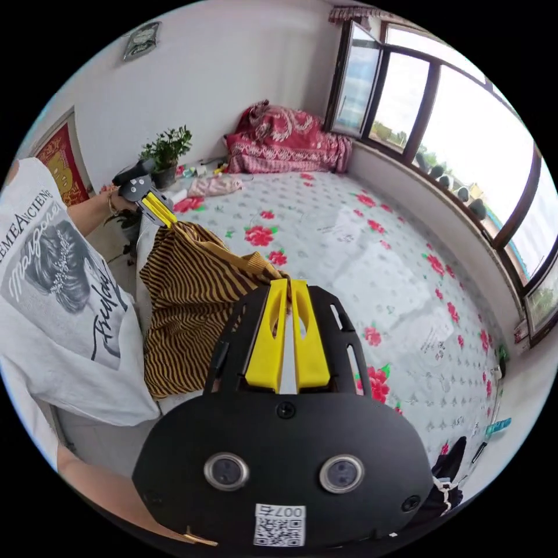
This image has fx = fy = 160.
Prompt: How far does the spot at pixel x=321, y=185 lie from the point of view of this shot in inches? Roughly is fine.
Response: 40 inches

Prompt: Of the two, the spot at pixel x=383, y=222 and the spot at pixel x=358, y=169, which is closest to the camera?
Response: the spot at pixel x=383, y=222

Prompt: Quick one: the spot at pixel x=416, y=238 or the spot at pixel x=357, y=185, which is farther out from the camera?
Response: the spot at pixel x=357, y=185

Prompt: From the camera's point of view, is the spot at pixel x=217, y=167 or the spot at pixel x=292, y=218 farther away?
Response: the spot at pixel x=217, y=167

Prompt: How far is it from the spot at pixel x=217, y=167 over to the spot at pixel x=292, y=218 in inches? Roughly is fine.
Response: 34 inches

